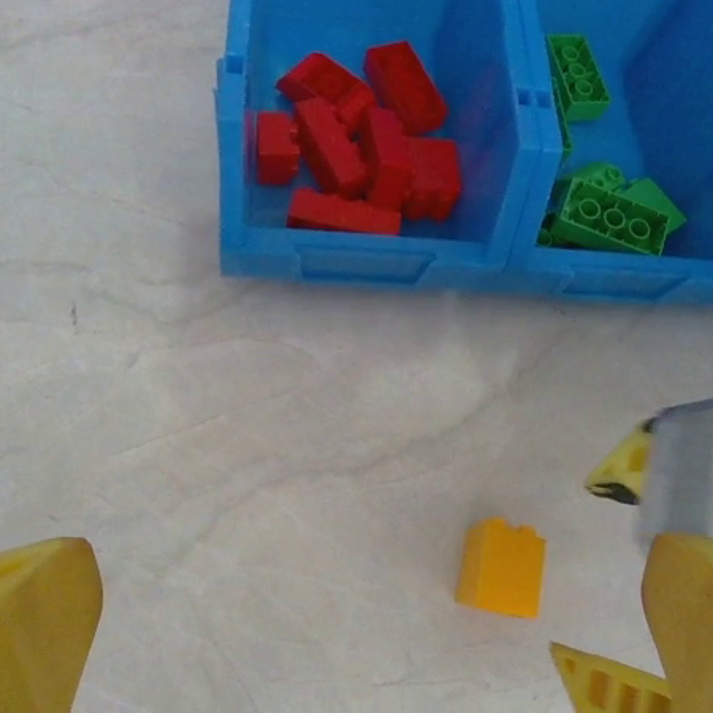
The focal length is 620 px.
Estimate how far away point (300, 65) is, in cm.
40.6
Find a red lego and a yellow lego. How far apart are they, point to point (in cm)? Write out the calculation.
Red lego: pixel (400, 80), depth ≈ 41.2 cm
Yellow lego: pixel (503, 561), depth ≈ 30.2 cm
Gap across the image ≈ 28.3 cm
Depth gap = 41.2 − 30.2 = 11.0 cm
Total distance = √(gap across the image² + depth gap²) = √(28.3² + 11.0²) = 30.4 cm
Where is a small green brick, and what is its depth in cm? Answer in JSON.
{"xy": [583, 94], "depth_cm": 43.9}
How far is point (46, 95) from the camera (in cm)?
39.3
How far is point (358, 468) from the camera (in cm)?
33.9
